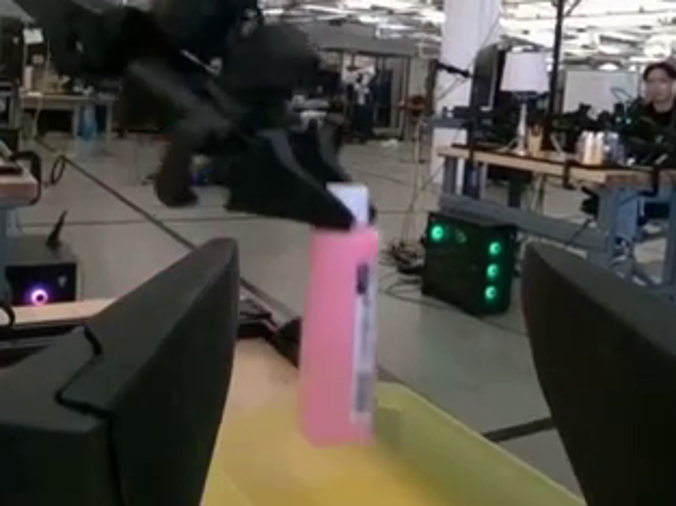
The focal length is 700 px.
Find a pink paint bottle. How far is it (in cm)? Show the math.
Position in the image: (338, 373)
Edges: (335, 444), (341, 185)
Size in the image = sqrt((341 - 335)**2 + (444 - 185)**2) = 259 px
Actual size ~ 16.6 cm
Depth = focal length * actual size / size in the image = 700 * 16.6 / 259 = 44.9 cm
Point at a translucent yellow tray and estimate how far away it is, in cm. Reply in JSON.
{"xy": [435, 487], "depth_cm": 52.6}
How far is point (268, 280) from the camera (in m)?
4.004
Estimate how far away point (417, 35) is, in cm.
586.7
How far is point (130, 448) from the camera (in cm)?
6.1
